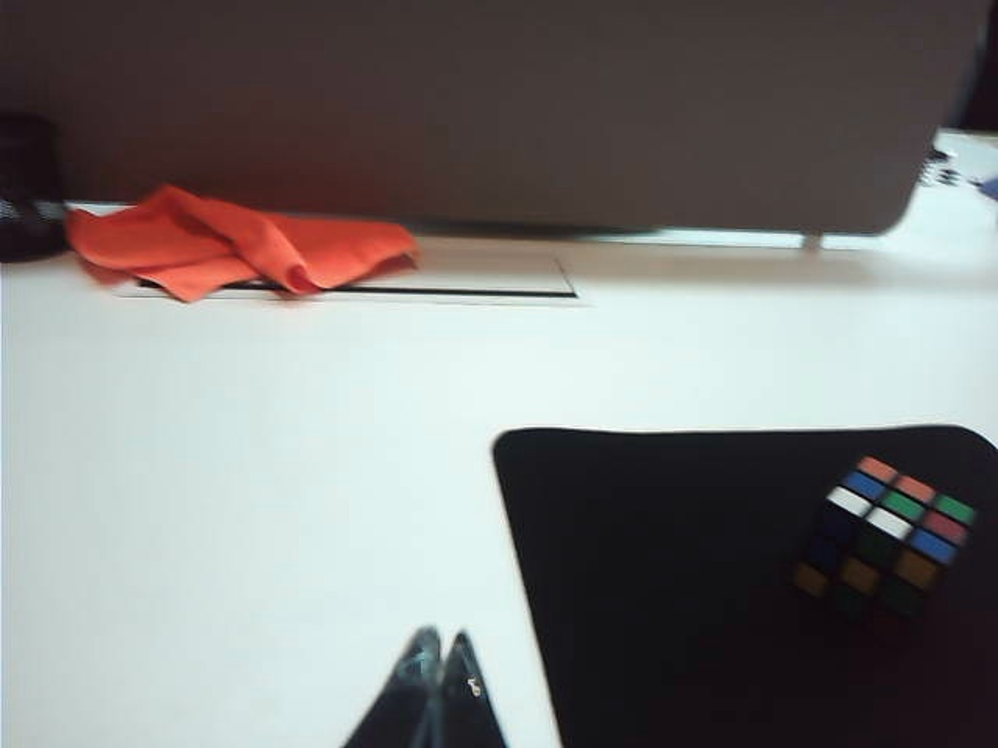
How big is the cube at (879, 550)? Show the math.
Actual size ≈ 7.9 cm
Edge pixels: (845, 616), (917, 479)
Size in the image = sqrt((917 - 845)^2 + (616 - 479)^2) = 155 px
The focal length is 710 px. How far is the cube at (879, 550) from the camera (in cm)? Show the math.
Distance from the camera = focal length * actual size / size in the image = 710 * 7.9 / 155 = 36.2 cm
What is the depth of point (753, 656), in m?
0.335
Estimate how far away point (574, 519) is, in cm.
40.1
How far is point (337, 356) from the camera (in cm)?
52.4
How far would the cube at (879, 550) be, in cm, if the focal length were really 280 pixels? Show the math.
Distance from the camera = focal length * actual size / size in the image = 280 * 7.9 / 155 = 14.3 cm
